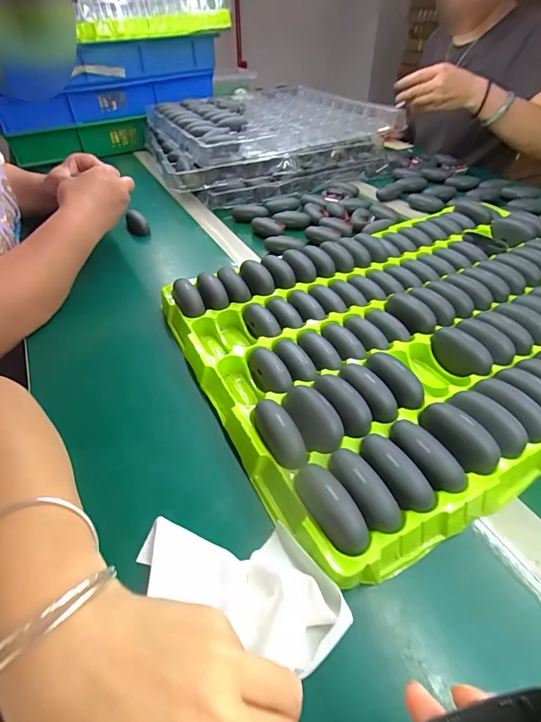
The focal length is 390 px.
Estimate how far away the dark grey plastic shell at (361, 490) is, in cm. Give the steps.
Opposite edges: (338, 449), (394, 532)
Actual size ≈ 7.2 cm
Apparent size = sqrt((394 - 338)^2 + (532 - 449)^2) = 100 px
Distance from the camera = focal length * actual size / apparent size = 390 * 7.2 / 100 = 28.1 cm
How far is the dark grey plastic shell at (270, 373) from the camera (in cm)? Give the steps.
Opposite edges: (254, 348), (282, 393)
Actual size ≈ 5.3 cm
Apparent size = sqrt((282 - 254)^2 + (393 - 348)^2) = 53 px
Distance from the camera = focal length * actual size / apparent size = 390 * 5.3 / 53 = 39.0 cm
